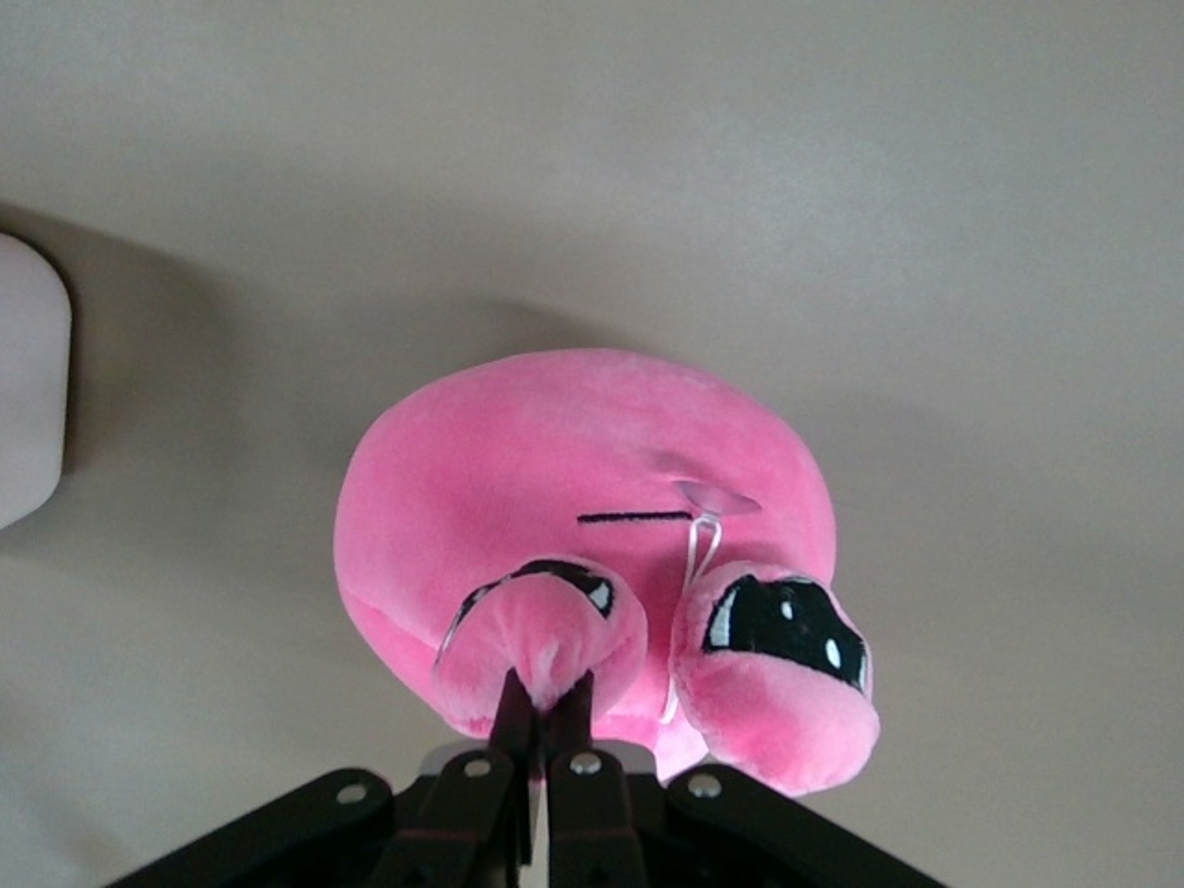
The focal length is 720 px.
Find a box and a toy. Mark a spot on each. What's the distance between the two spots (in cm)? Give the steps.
Box: at (28, 389), depth ≈ 43.2 cm
Toy: at (557, 480), depth ≈ 22.9 cm
Offset across the image ≈ 33.6 cm
Depth offset = 43.2 − 22.9 = 20.3 cm
Straight-line distance = √(offset across the image² + depth offset²) = √(33.6² + 20.3²) = 39.3 cm
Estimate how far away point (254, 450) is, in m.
0.494
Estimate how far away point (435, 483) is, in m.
0.233
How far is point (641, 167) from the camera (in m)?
0.420
